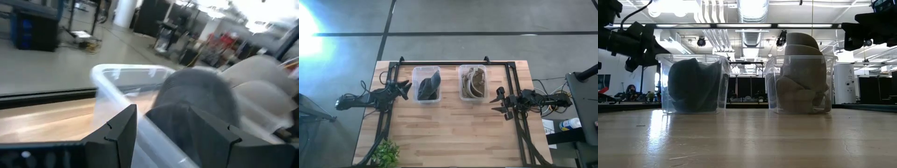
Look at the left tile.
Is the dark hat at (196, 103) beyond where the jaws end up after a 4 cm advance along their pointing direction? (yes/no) Yes.
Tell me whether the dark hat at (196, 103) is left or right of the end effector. Right.
